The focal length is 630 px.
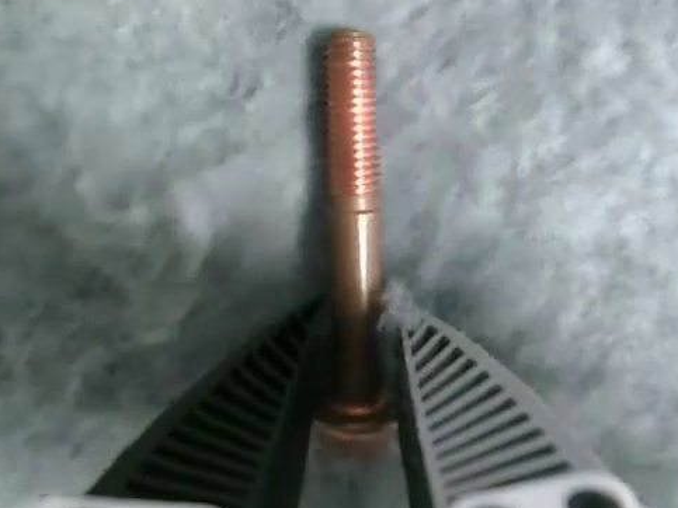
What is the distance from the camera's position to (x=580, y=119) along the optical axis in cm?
9.7

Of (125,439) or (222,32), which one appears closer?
(222,32)

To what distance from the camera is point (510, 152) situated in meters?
0.099

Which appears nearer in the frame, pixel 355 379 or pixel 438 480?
pixel 438 480

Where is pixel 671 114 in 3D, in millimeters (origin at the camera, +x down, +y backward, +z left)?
(-22, -95, -52)

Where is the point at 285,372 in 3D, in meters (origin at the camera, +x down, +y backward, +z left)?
(0.019, -0.105, 0.009)

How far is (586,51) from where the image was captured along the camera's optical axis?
93 millimetres

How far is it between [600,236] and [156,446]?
0.075 metres

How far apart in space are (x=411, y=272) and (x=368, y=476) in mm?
42

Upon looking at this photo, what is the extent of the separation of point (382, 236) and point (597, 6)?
4.8 cm

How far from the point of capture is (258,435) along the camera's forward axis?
9.5 centimetres

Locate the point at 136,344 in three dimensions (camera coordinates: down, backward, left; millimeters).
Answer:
(16, -115, 36)

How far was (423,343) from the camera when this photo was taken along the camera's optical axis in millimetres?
106

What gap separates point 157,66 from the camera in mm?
99

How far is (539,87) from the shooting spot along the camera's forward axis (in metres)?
0.095

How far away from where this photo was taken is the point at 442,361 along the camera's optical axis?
0.101 metres

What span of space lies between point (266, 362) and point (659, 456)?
7.4cm

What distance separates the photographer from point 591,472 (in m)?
0.080

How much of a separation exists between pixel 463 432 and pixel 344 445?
1.23 inches

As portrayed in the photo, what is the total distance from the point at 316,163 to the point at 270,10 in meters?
0.024

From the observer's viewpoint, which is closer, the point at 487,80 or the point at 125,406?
the point at 487,80
